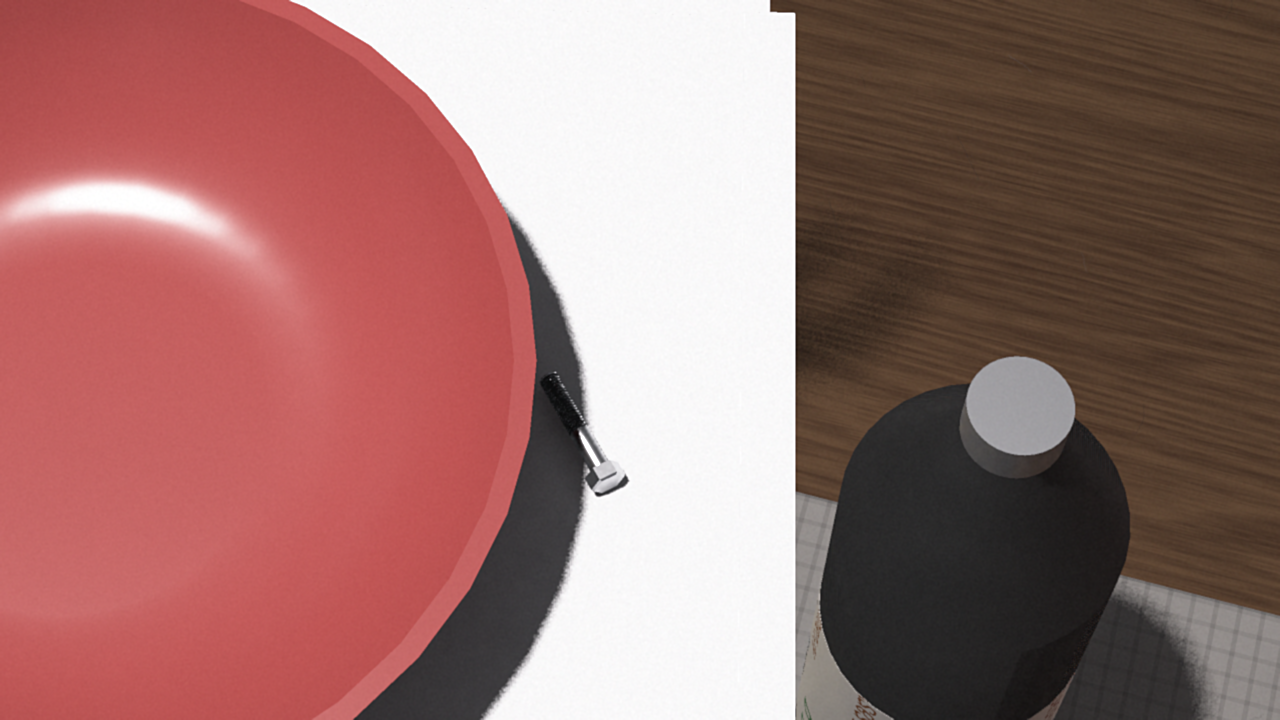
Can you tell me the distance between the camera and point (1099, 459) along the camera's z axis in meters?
0.829

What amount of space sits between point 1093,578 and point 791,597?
449 mm

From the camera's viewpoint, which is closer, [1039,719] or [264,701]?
[264,701]

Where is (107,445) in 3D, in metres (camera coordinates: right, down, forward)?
(-0.075, 0.012, 0.392)

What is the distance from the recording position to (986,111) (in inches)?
87.56

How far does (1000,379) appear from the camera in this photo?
77.3cm

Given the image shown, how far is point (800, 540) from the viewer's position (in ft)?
3.575

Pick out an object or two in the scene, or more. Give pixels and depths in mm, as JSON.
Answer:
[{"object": "bolt", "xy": [582, 436], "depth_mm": 394}]

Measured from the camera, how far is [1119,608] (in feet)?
3.542

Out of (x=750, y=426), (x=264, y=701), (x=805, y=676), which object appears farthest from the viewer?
(x=805, y=676)

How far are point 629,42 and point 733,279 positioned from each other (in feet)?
0.143

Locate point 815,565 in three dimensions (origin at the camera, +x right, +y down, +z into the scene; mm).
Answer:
(68, 80, 1085)

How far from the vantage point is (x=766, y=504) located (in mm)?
393

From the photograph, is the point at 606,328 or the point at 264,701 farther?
the point at 606,328

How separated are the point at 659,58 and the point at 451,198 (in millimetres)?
53

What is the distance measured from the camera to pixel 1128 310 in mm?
2148

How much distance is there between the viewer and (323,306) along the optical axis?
400 mm

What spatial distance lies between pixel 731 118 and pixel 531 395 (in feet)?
0.230
